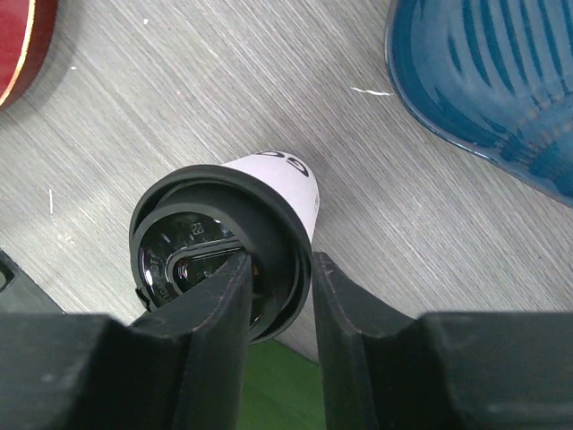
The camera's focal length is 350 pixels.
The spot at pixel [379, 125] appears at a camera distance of 225 mm.
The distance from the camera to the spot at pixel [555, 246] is 226 mm.
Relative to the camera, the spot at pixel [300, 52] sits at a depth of 219 mm.
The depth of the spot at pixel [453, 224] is 237 mm.
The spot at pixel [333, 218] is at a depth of 256 mm.
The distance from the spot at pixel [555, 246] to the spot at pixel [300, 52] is 207 mm.
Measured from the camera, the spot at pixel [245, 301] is 111 mm away.
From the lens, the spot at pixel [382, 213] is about 246 mm away.
